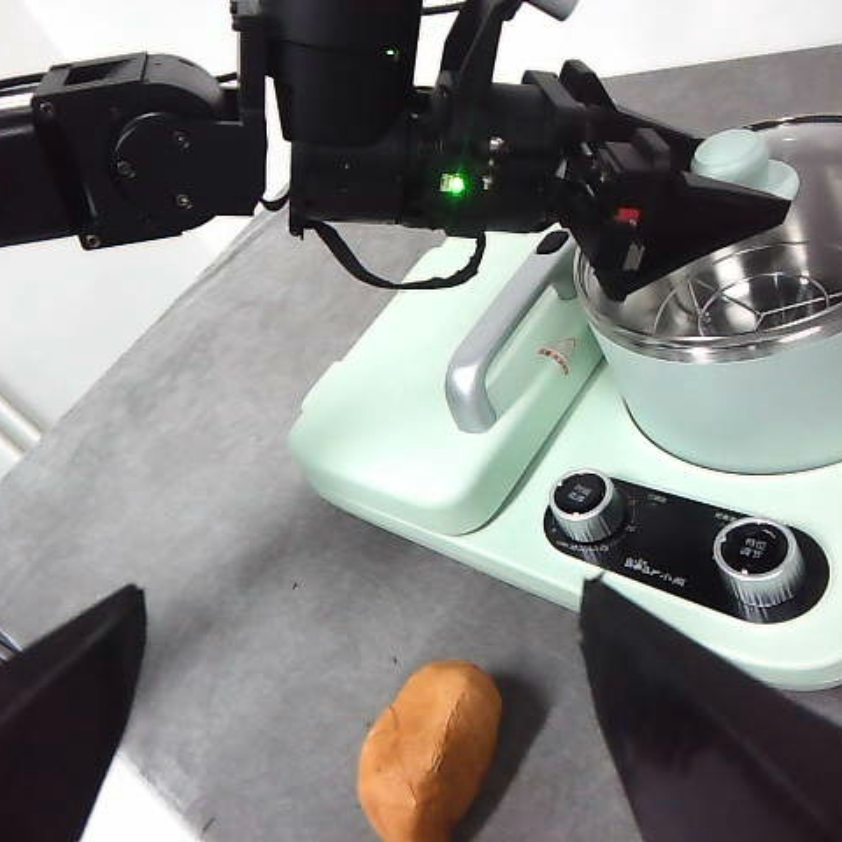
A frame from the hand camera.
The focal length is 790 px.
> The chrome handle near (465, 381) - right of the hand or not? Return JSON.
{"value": true}
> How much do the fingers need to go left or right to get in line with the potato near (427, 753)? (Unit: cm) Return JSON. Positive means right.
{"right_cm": 3.1}
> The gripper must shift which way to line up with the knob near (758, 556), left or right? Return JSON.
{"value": "right"}
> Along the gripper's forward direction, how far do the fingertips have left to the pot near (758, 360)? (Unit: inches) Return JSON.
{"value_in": 8.3}
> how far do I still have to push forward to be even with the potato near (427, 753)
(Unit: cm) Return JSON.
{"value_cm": 18.9}
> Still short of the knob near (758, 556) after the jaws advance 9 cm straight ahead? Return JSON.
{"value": true}
